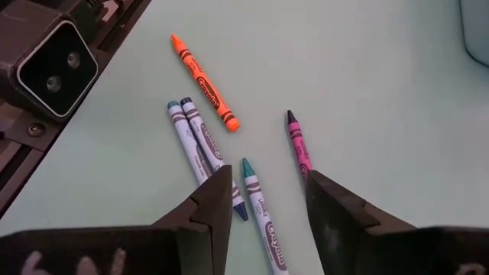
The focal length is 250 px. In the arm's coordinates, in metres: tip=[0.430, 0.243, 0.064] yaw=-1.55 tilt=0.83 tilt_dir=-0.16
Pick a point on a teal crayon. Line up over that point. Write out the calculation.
Teal crayon: at (260, 206)
Where the gripper would land: (246, 205)
Gap right in the image ≈ 0.008 m
Gap up in the image ≈ 0.000 m
Image right, in the arm's axes = (cos(yaw), sin(yaw)) = (cos(-1.55), sin(-1.55)) = (0.021, -1.000)
Image up, in the arm's axes = (-sin(yaw), cos(yaw)) = (1.000, 0.021)
Move = gap right × image right + gap up × image up = 0.008 × (0.021, -1.000) + 0.000 × (1.000, 0.021) = (0.000, -0.008) m
New position = tip + move = (0.430, 0.243) + (0.000, -0.008) = (0.430, 0.235) m
Length of the move = √(0.000² + (-0.008)²) = 0.008 m
Lined up before moving (within 0.02 m)? 0.008 < 0.02, so yes
